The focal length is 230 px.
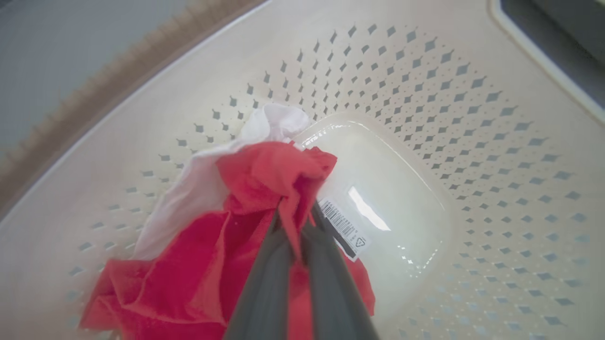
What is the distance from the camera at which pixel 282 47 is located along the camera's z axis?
0.530 feet

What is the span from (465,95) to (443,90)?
0.051 ft

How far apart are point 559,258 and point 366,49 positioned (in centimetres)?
18.8

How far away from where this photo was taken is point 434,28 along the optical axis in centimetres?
13.8

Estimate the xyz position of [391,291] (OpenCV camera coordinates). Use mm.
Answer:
(83, 105, 217)

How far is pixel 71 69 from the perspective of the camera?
276 mm

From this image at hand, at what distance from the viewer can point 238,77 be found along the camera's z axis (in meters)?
0.158

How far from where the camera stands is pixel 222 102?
0.536 ft

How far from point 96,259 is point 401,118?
0.265 metres

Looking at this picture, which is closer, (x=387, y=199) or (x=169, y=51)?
(x=169, y=51)

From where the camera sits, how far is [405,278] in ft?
0.717

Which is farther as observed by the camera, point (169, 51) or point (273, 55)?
point (273, 55)

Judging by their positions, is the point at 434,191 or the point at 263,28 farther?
the point at 434,191

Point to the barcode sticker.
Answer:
(342, 227)

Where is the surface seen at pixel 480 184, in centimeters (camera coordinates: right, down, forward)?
(14.4, 0.3, 18.3)

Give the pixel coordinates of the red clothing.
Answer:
(264, 174)

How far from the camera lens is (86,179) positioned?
12.8cm

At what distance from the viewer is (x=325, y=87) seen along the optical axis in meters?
0.213

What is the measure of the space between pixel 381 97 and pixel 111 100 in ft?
0.638
